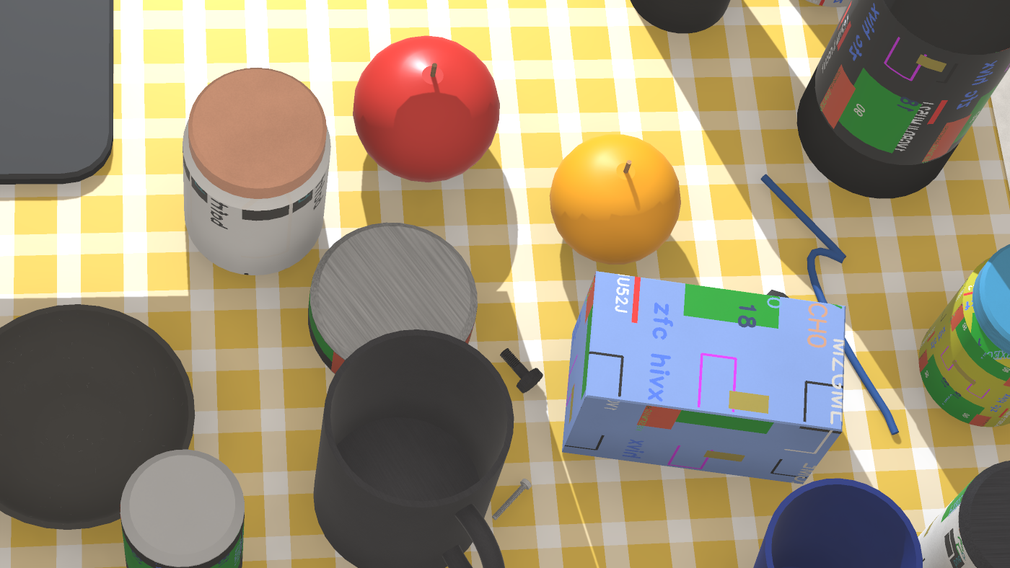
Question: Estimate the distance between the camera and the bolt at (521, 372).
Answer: Roughly 110.0 cm.

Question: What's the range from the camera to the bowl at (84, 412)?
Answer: Looks like 106.8 cm.

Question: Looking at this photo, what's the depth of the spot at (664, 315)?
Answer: It's roughly 104.7 cm from the lens.

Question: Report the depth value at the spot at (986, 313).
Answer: About 104.7 cm.

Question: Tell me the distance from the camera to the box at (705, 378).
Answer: Its depth is about 103.6 cm.

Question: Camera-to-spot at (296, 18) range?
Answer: The depth is 118.2 cm.

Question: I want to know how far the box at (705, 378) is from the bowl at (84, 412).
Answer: I'd say 30.8 cm.

